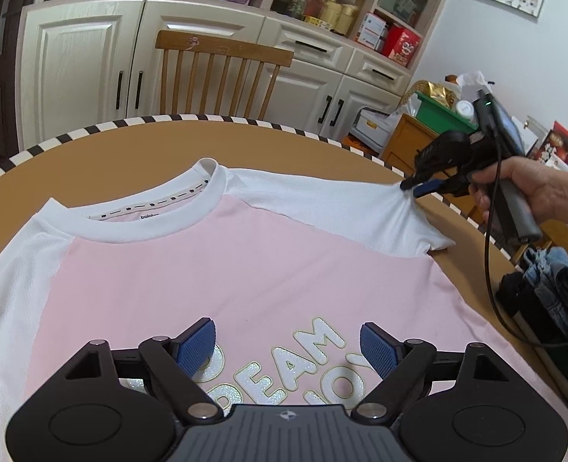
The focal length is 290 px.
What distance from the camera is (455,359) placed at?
0.081 meters

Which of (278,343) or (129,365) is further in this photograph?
(278,343)

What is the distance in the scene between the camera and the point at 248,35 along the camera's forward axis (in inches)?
33.32

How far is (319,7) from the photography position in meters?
0.933

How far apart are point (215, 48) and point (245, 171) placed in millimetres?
718

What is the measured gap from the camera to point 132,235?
0.194 meters

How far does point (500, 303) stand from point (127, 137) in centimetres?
53.2

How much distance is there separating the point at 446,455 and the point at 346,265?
20.6cm

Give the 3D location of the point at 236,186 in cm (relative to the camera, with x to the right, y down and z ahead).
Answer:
(-4.6, -4.4, 28.0)

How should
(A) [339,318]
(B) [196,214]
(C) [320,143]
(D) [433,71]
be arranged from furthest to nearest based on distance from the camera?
1. (D) [433,71]
2. (C) [320,143]
3. (B) [196,214]
4. (A) [339,318]

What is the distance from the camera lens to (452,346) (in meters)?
0.209

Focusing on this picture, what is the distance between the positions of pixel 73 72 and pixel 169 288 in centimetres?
94.5

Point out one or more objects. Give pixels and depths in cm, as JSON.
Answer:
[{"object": "wooden chair", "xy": [224, 65], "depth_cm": 83.1}, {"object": "round tan table", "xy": [285, 142], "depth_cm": 43.7}, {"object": "pink T-shirt", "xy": [247, 266], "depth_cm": 20.8}]

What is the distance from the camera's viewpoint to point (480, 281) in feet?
1.048

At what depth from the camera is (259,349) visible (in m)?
0.161

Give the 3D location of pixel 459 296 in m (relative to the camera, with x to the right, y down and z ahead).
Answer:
(0.179, 0.064, 0.251)

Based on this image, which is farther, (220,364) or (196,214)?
(196,214)

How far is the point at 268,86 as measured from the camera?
0.926 meters
